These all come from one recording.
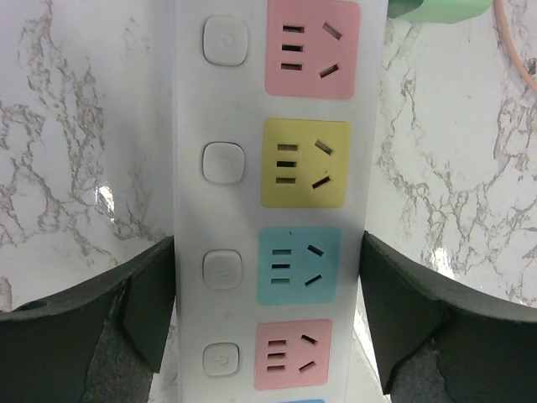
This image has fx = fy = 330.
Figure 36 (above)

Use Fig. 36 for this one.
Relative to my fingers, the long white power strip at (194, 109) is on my left.
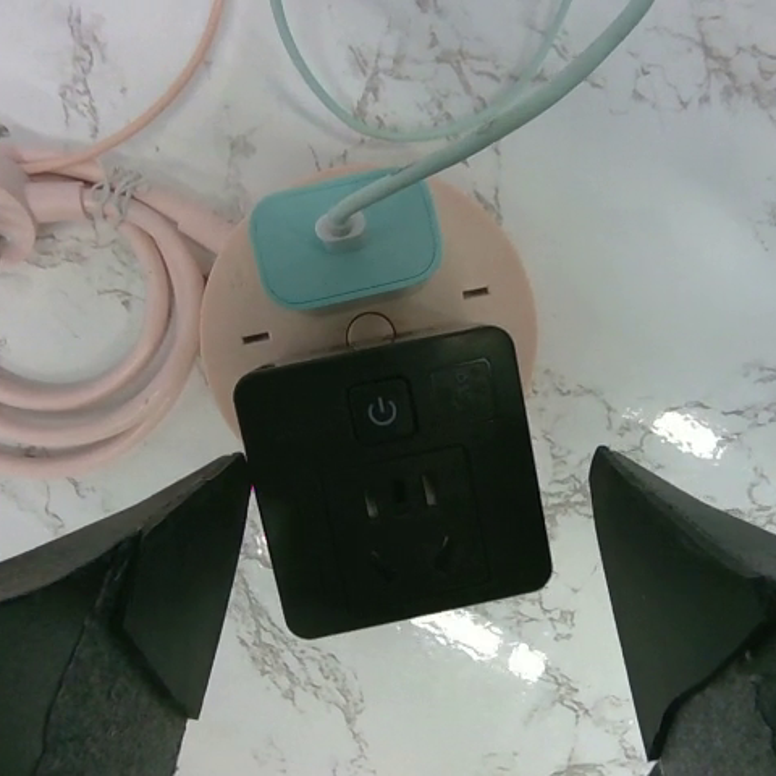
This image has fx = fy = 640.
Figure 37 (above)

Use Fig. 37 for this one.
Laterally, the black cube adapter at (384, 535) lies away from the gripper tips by 7 mm to the left.
